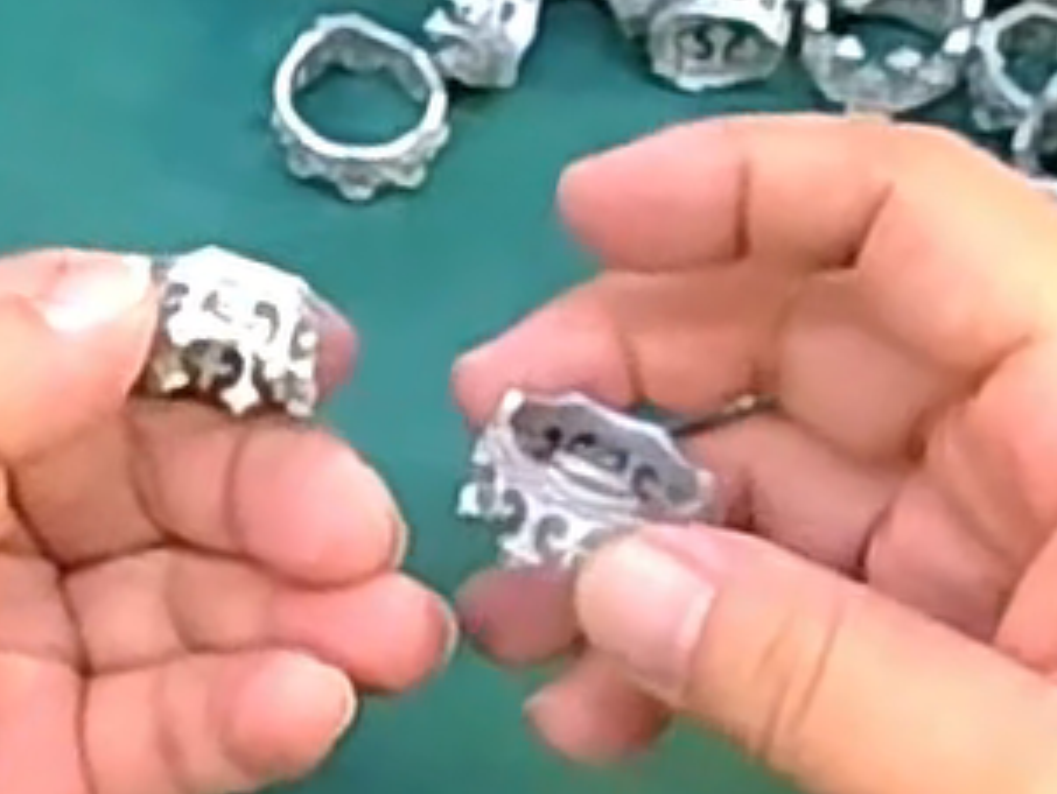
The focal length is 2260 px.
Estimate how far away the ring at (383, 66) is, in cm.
36.5
